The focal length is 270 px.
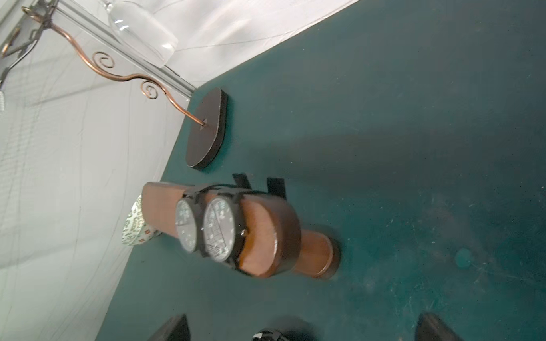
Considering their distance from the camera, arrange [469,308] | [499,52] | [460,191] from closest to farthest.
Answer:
[469,308]
[460,191]
[499,52]

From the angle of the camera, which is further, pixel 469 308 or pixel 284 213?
pixel 469 308

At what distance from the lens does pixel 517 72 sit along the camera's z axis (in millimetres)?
233

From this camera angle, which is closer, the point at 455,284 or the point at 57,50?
the point at 455,284

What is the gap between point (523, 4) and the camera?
0.835 feet

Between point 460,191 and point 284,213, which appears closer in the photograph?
point 284,213

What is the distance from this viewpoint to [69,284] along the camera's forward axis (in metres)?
0.68

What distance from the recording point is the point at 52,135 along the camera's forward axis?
0.67 m

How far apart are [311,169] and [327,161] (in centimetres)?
2.6

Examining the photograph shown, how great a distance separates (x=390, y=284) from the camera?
0.24m

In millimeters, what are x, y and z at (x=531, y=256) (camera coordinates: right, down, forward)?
(191, 59, 178)

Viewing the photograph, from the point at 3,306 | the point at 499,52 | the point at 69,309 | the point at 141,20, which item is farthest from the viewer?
the point at 69,309

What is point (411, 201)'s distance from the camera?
0.26 metres

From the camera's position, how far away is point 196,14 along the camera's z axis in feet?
2.05

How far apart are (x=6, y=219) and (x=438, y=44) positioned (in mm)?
839

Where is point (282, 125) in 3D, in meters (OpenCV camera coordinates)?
(0.021, -0.073, 0.470)

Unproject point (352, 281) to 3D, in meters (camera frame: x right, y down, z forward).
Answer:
(0.084, 0.107, 0.268)

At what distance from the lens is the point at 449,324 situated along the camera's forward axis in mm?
198

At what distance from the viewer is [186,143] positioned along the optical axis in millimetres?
763

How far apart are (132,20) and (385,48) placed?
0.39m

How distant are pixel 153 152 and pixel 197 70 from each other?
254 millimetres

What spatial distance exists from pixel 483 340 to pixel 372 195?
0.15 metres

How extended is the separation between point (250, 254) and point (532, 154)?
238mm
